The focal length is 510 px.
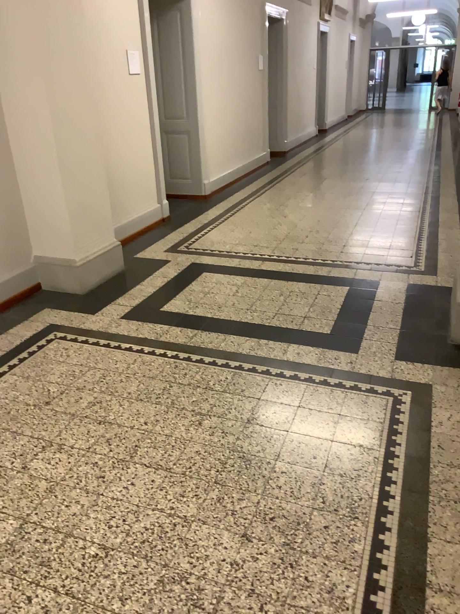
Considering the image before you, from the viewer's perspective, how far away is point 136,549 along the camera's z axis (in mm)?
1768

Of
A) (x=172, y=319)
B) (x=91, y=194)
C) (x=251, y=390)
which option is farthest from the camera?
(x=91, y=194)

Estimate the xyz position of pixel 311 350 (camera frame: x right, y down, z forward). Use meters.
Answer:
(0.48, 0.27, 3.02)

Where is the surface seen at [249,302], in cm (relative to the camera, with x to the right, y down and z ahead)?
(13, -2, 368)

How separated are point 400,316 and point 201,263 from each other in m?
1.78

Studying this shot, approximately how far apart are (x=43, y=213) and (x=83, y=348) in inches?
47.8

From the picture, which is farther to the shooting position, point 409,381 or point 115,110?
point 115,110

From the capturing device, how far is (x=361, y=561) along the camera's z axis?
67.0 inches

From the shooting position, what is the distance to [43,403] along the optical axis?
2.60 m

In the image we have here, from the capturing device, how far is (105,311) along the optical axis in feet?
11.8

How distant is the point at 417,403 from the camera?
2.49m

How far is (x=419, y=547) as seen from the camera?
5.70ft

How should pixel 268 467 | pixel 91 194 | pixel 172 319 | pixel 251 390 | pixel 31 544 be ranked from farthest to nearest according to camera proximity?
pixel 91 194 → pixel 172 319 → pixel 251 390 → pixel 268 467 → pixel 31 544

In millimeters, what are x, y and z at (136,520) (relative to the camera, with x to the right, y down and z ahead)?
(-349, 795, 1884)

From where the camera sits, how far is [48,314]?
3.60 meters

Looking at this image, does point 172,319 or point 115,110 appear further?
point 115,110

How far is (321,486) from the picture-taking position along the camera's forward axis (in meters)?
2.02

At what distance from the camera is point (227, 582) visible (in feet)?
5.39

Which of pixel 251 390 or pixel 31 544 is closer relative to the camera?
pixel 31 544

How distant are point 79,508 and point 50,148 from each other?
8.22 ft

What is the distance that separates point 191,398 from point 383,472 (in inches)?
39.2

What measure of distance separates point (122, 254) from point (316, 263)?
5.77ft

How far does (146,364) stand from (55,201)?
152 centimetres
